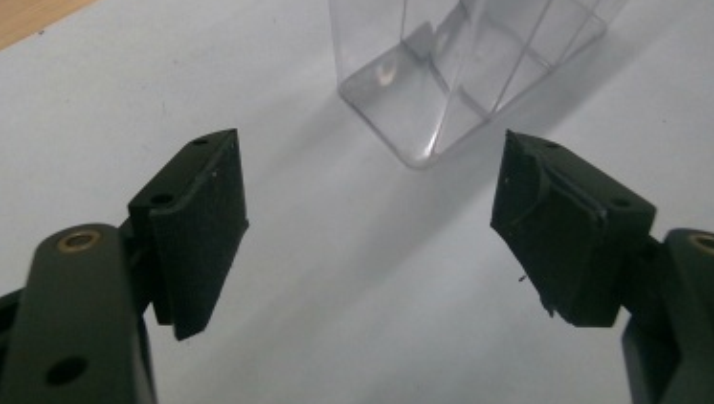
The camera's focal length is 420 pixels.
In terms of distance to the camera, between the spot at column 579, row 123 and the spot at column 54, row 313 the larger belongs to the spot at column 579, row 123.
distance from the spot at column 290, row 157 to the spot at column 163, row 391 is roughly 10 cm
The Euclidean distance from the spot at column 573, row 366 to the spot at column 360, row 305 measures 8 cm.
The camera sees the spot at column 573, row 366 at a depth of 15 cm.
